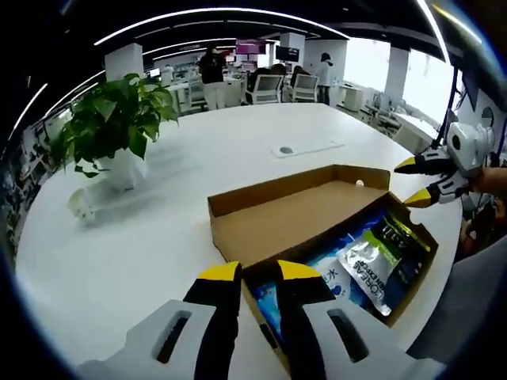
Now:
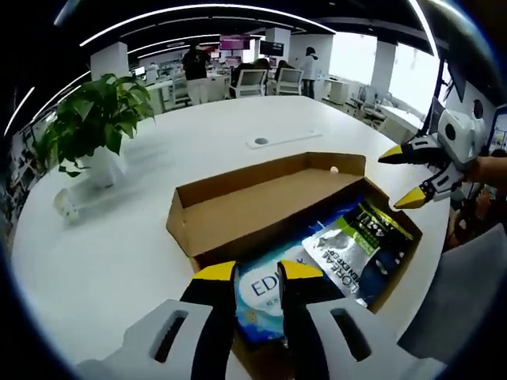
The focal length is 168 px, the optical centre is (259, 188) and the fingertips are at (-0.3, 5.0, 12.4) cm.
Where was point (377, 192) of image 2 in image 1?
[400, 206]
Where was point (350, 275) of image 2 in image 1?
[377, 283]
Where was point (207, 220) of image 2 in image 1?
[239, 230]
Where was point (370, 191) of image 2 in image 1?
[393, 205]
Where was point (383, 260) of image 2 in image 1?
[404, 270]
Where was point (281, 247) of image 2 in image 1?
[315, 258]
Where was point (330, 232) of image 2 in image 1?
[359, 244]
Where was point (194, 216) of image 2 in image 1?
[226, 226]
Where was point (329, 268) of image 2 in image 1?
[359, 278]
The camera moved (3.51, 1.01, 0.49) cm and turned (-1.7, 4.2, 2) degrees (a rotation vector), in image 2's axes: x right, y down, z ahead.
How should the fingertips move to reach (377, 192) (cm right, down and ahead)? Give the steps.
Same point in image 1: (400, 206)
Lens distortion: too large to triangulate
Depth ~ 23.1 cm
Right of the camera ~ 19.8 cm
Down from the camera ~ 0.7 cm
Offset = (right, down, depth) - fingertips = (19.8, 0.7, 23.1) - (-0.3, 5.0, 12.4) = (20.1, -4.3, 10.7) cm
Is that point where the fingertips would close? no
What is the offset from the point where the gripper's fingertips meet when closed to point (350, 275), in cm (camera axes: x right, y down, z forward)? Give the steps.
Same point in image 1: (377, 283)
Lens distortion: too large to triangulate
Depth ~ 15.5 cm
Right of the camera ~ 10.6 cm
Down from the camera ~ 10.0 cm
Offset = (right, down, depth) - fingertips = (10.6, 10.0, 15.5) - (-0.3, 5.0, 12.4) = (10.9, 5.0, 3.1) cm
Is that point where the fingertips would close? no
